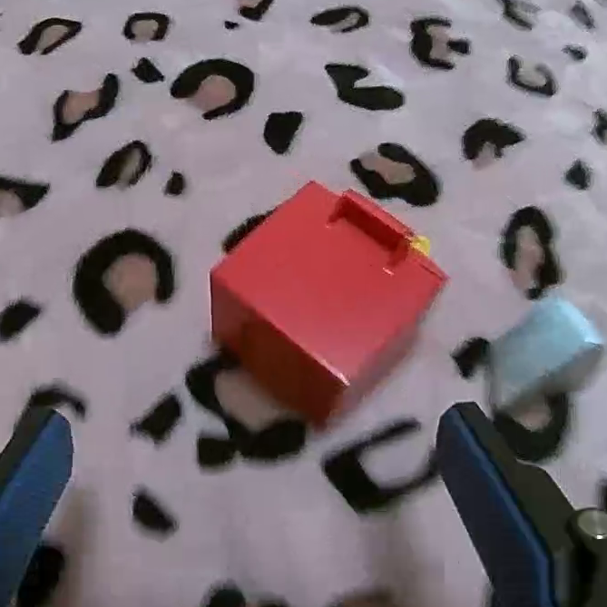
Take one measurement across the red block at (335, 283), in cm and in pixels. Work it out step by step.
Real size ≈ 6.1 cm
Edge pixels: (248, 372), (398, 221)
Apparent size = √((398 − 248)² + (372 − 221)²) = 213 px
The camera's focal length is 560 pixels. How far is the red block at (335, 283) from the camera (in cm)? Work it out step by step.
Depth = focal length × real size / apparent size = 560 × 6.1 / 213 = 16.0 cm
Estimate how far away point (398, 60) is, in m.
0.249
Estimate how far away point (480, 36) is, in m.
0.263
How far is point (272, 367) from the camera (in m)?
0.155
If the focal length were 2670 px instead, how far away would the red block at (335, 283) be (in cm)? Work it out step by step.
Depth = focal length × real size / apparent size = 2670 × 6.1 / 213 = 76.5 cm
